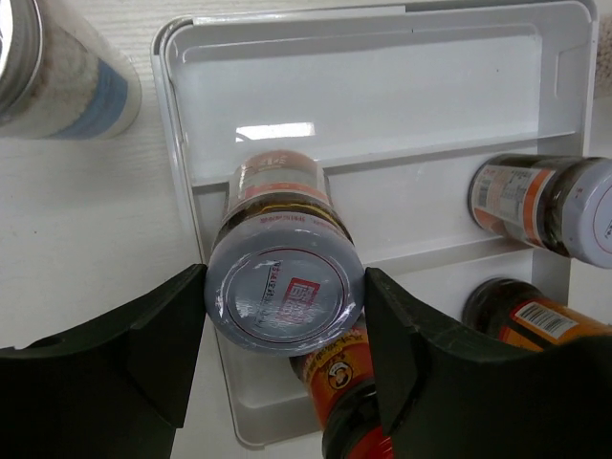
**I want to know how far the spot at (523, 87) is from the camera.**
27.4 centimetres

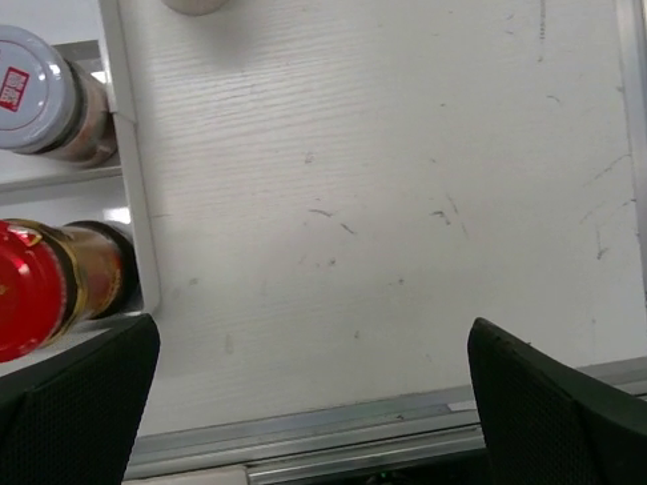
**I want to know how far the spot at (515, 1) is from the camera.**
37.1 centimetres

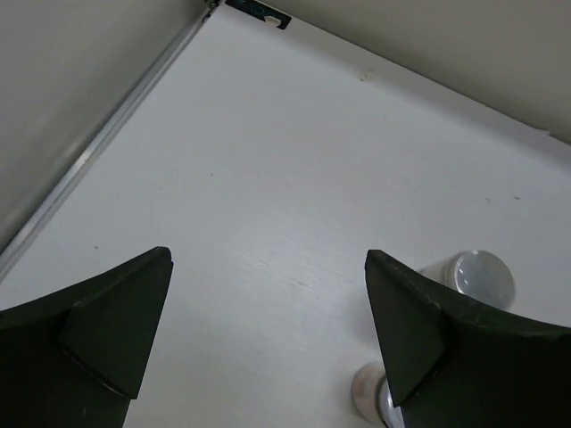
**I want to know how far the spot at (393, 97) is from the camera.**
54.8 centimetres

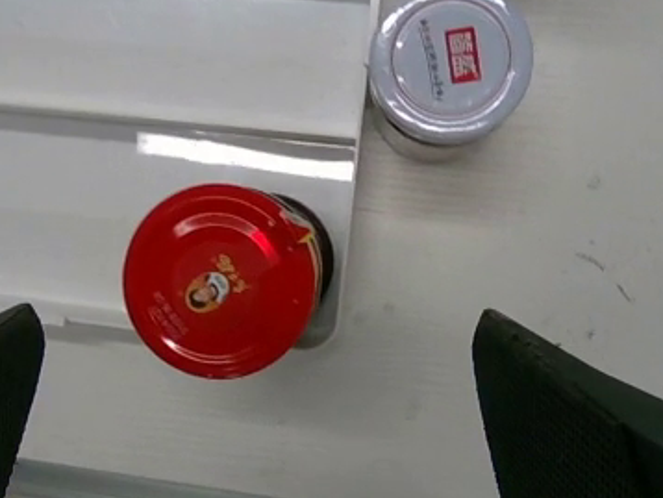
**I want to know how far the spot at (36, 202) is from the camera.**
38.1 centimetres

